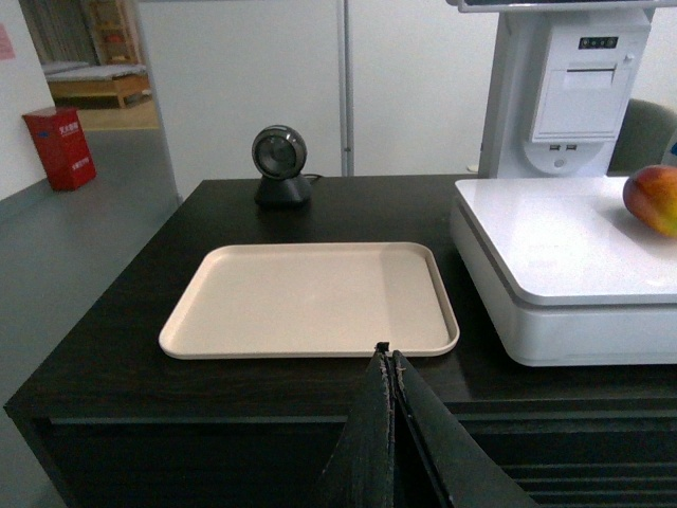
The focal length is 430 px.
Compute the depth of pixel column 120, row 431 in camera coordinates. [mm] The camera is 381 mm from pixel column 120, row 431.
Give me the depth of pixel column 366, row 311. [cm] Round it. Close to 47 cm.
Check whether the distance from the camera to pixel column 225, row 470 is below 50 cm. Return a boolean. true
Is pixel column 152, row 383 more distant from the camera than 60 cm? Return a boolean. false
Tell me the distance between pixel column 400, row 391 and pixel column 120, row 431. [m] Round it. Around 0.39 m.
